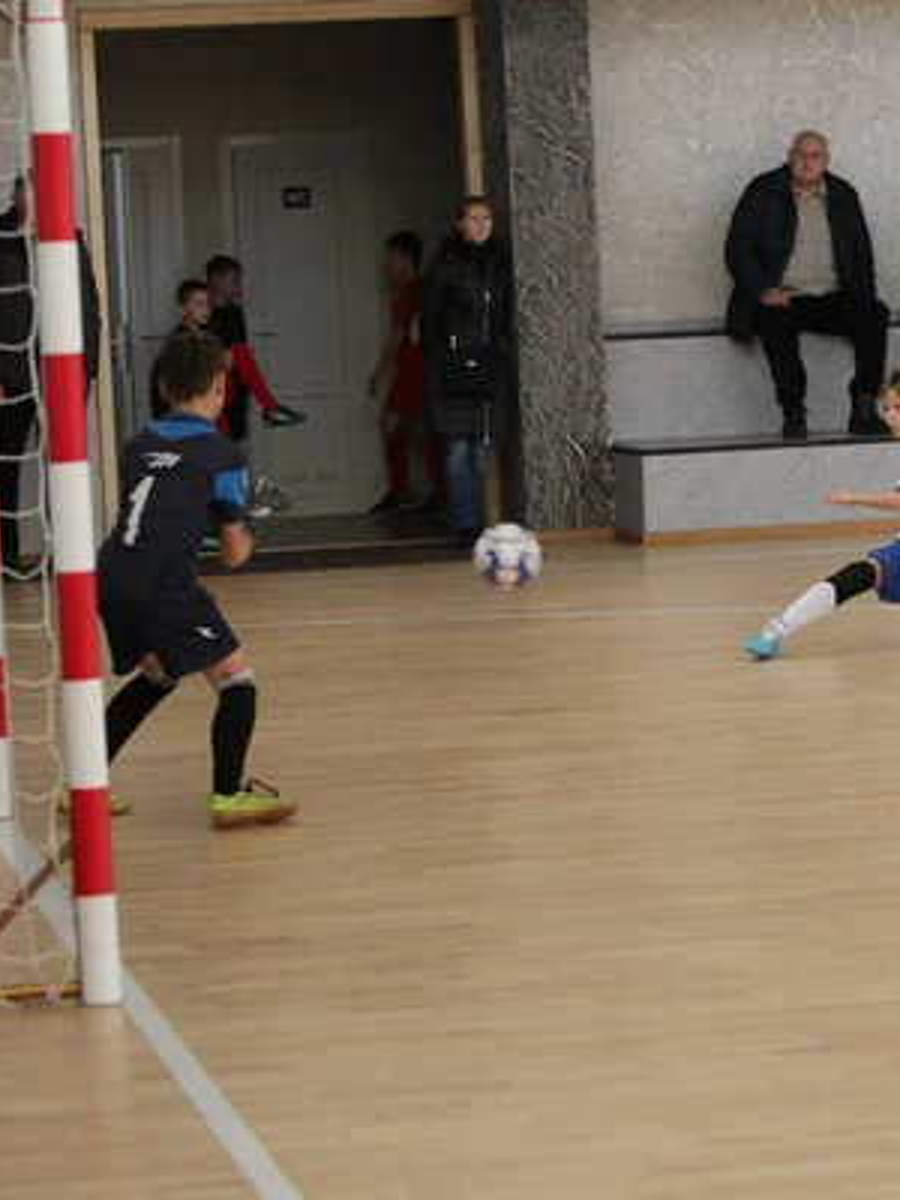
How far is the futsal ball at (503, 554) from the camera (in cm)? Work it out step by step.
Edge pixels: (472, 555), (542, 554)
Actual span ≈ 29.0 cm
Apparent span = sqrt((542 - 472)^2 + (555 - 554)^2) = 70 px
Focal length ≈ 2910 px
Depth = focal length * actual span / apparent span = 2910 * 29.0 / 70 = 1205.6 cm
